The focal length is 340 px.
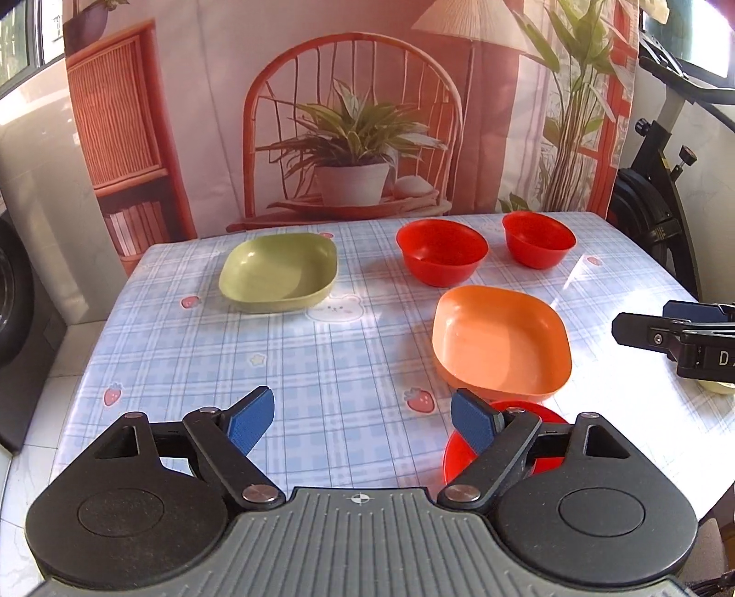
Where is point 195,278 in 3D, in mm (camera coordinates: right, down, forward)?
(-238, -47, 455)

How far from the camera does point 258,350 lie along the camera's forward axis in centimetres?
35.4

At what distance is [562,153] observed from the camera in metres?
0.641

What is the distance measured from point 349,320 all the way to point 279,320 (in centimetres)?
8.0

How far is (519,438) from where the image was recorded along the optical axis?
7.9cm

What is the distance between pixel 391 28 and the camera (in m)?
0.433

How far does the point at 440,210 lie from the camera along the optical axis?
0.718 meters

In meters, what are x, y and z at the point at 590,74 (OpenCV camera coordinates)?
(0.518, -0.532, 0.500)

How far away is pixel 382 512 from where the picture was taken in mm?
55

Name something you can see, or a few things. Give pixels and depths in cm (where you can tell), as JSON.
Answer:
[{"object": "green square plate", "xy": [280, 271], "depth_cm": 45.6}, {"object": "exercise bike", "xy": [657, 183]}, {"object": "printed backdrop", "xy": [348, 115], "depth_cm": 53.8}, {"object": "orange square plate", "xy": [500, 341], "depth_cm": 35.5}, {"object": "red dish", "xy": [459, 452], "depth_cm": 22.4}, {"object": "checked tablecloth", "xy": [321, 367], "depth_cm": 33.8}]

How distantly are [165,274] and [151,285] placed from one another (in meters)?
0.031

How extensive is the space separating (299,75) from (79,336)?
132.7 centimetres

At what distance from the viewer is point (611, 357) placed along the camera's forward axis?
1.083ft

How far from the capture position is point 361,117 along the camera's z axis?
1.786ft

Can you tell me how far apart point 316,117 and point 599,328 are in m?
0.553

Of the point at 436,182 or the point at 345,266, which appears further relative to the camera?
the point at 436,182

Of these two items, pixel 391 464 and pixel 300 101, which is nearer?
pixel 391 464

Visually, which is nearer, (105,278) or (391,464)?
(391,464)
